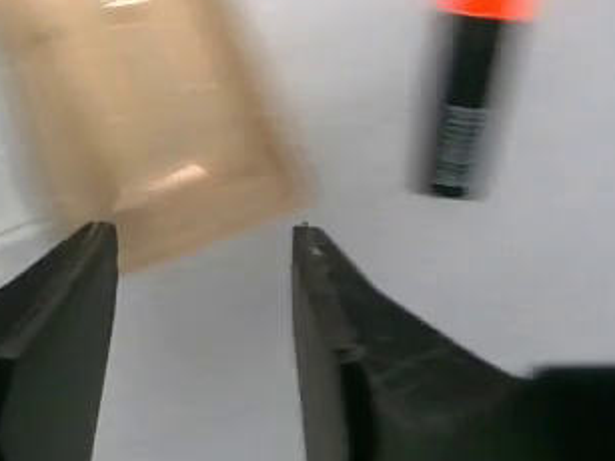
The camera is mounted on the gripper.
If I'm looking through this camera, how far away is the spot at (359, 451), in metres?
0.070 m

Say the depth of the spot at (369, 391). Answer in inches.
2.9 in

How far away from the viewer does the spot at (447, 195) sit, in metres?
0.328 m

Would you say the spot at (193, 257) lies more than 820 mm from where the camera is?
no

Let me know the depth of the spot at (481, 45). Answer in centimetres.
30.3 cm

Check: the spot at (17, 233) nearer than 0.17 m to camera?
no

